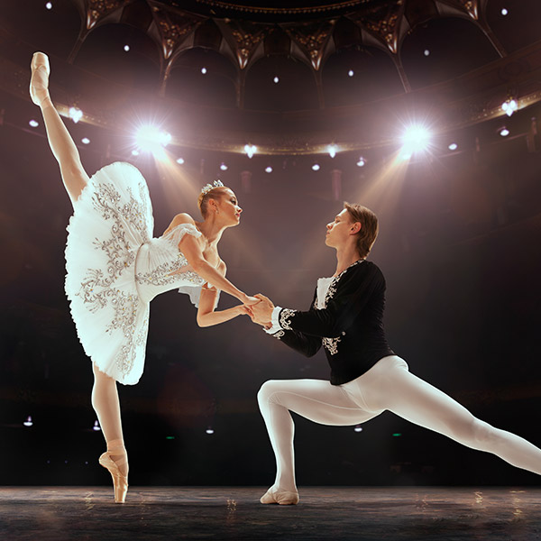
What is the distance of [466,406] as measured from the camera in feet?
23.7

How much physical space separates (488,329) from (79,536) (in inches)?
279

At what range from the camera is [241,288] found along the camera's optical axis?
880cm

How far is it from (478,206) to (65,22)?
6.76 m

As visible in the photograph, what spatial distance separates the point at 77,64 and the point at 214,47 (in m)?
2.08

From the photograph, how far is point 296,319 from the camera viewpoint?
7.70 feet

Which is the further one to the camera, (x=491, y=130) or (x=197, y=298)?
(x=491, y=130)

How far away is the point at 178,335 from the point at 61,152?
5437mm

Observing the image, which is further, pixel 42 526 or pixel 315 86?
pixel 315 86

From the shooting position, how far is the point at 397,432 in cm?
730

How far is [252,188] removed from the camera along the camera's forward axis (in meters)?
9.20

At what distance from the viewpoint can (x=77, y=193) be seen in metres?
2.88

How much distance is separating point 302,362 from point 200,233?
18.2 feet

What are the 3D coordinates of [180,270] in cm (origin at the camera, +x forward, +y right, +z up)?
(280, -48, 0)

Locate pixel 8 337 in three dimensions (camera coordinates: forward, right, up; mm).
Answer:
(7070, -3497, -897)

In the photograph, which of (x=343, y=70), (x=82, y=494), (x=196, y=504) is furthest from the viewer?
(x=343, y=70)

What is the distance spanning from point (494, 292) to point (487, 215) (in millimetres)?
1289

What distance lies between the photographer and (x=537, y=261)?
7.53 metres

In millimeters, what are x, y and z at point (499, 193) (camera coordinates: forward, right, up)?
(8172, 3541, 1189)

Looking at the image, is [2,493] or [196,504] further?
[2,493]

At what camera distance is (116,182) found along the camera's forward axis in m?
2.81

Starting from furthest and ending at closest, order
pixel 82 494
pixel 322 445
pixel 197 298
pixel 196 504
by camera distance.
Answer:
pixel 322 445 → pixel 82 494 → pixel 197 298 → pixel 196 504

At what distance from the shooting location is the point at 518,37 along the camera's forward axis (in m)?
7.57
